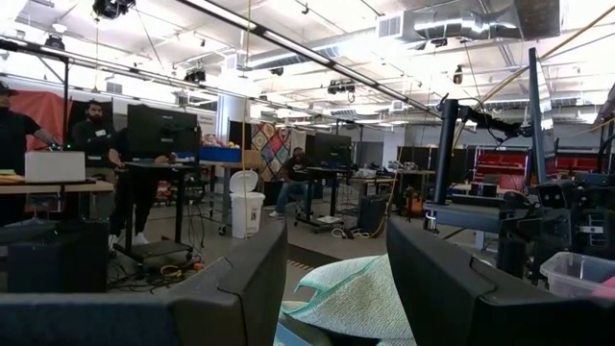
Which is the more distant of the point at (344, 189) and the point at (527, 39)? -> The point at (344, 189).
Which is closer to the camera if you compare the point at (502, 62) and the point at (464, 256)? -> The point at (464, 256).
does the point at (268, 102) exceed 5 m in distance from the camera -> Yes.
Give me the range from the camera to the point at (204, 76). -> About 5.86 m.
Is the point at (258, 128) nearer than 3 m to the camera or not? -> No.
